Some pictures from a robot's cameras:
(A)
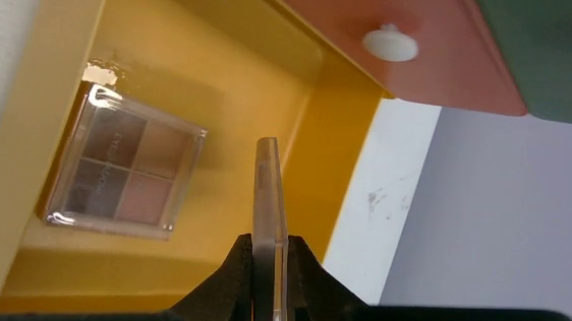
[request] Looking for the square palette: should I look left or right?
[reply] Left
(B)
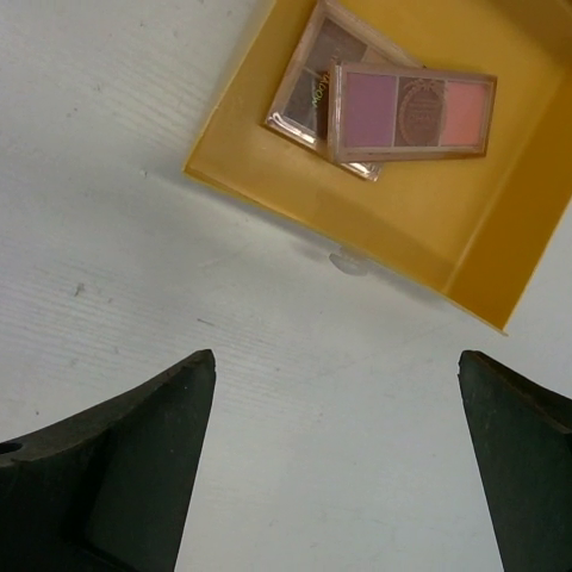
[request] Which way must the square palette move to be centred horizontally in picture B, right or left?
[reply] Left
